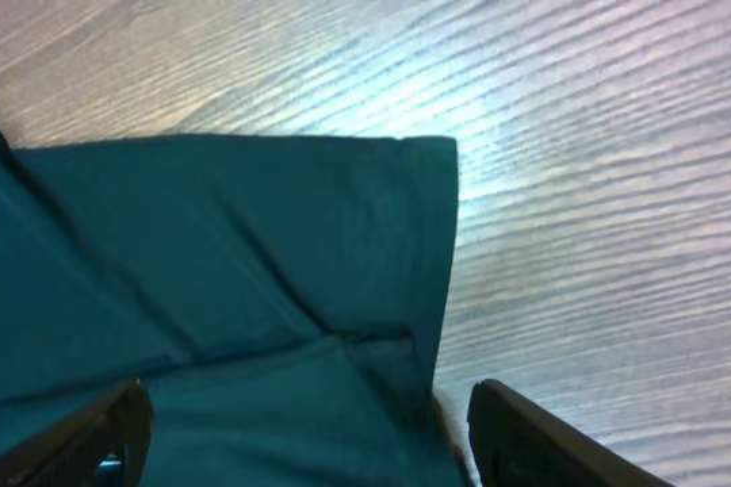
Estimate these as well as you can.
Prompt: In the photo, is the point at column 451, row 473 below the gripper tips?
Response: yes

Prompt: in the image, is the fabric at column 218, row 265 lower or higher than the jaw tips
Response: higher

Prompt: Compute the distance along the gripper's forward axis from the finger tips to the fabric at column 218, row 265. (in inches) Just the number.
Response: 8.4

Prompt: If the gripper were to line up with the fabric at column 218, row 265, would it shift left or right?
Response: left

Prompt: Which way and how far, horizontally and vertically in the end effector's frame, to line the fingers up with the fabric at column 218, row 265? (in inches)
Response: left by 2.7, then down by 3.1

